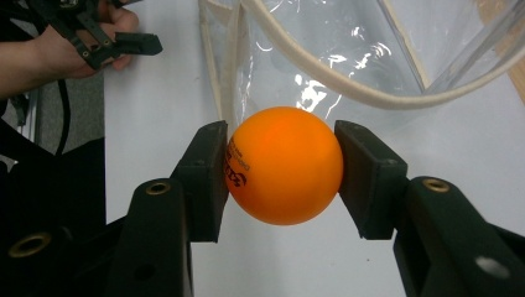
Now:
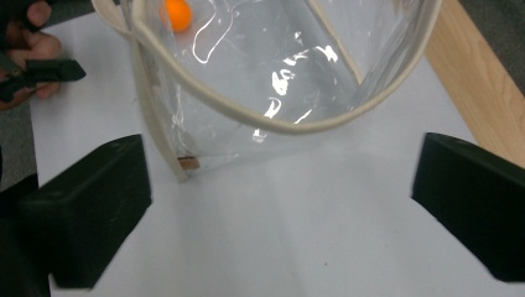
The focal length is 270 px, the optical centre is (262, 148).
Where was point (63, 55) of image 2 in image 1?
[139, 30]
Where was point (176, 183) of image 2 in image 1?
hidden
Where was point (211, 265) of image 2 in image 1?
[253, 243]
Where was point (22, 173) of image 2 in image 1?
[77, 141]
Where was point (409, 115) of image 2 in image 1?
[475, 121]
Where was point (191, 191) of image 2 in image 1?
hidden
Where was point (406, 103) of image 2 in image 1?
[474, 108]
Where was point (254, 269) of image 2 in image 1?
[295, 253]
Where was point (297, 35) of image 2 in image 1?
[360, 29]
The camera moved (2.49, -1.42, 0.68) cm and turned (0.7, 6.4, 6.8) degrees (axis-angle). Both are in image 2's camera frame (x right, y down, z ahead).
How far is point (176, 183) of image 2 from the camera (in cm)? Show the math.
In image 1: hidden, so can't triangulate
Depth by eye ≈ 30.7 cm
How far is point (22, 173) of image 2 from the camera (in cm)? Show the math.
In image 1: (77, 141)
Lens distortion: small
Without the rotation = (77, 141) rotated by (-0.7, -6.4, -6.8) degrees = (30, 170)
Shift in x = 30 - 22 = 8 px, too small to triangulate
Depth by eye ≈ 102.6 cm
